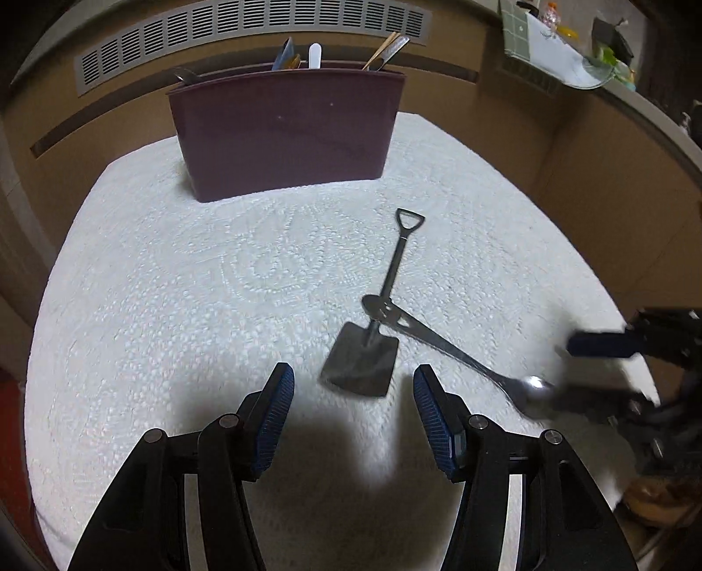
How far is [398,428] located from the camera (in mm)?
115

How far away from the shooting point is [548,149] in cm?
60.8

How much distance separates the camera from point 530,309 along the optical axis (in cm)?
16.5

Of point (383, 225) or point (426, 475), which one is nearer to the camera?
point (426, 475)

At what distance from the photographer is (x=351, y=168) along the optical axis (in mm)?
222

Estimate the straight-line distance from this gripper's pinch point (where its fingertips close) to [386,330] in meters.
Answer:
0.03

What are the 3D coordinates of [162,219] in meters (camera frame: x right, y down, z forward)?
(-0.164, -0.067, 0.184)

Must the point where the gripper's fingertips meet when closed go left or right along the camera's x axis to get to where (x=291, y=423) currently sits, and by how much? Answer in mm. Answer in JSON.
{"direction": "left", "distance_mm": 27}

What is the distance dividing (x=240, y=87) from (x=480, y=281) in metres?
0.22

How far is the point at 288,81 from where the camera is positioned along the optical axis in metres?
0.14

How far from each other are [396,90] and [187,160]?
0.18 m

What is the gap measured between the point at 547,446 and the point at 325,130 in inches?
9.13

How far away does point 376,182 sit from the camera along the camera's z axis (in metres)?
0.24

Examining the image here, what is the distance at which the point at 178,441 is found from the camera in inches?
2.56

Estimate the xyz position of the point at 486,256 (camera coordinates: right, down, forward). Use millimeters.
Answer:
(106, -32, 192)

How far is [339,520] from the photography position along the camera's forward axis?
0.09m

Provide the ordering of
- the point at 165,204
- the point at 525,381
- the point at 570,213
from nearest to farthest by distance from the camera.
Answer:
the point at 525,381, the point at 165,204, the point at 570,213

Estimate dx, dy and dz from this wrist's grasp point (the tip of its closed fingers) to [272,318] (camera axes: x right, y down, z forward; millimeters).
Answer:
(-43, -23, 13)

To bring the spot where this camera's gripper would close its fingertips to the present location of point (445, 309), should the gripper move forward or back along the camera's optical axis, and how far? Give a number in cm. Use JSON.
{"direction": "forward", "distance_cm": 2.8}

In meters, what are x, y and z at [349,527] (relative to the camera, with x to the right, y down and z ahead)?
(-0.001, 0.100, 0.085)

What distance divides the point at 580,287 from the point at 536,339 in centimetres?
10.6

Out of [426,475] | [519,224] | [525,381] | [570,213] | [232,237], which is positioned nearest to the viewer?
[426,475]

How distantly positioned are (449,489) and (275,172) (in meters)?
0.25

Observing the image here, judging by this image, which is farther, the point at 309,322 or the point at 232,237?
the point at 232,237

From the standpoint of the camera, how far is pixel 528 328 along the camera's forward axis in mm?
155

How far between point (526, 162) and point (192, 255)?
2.933 feet

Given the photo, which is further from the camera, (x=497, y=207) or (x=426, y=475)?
(x=497, y=207)
